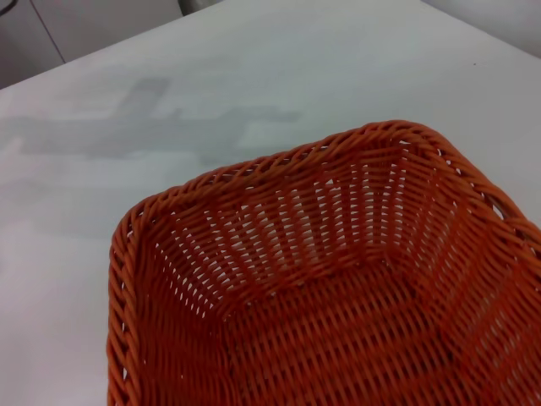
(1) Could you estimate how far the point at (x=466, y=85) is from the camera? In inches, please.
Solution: 19.5 in
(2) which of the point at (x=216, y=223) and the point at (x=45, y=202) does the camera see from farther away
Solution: The point at (x=45, y=202)
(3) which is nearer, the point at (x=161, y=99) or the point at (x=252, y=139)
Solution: The point at (x=252, y=139)
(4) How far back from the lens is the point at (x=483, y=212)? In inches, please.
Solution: 10.3 in
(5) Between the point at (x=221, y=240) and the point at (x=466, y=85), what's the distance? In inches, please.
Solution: 12.2 in
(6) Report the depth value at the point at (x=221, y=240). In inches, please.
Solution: 12.7 in
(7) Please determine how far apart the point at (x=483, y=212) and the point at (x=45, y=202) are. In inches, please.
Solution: 16.5 in
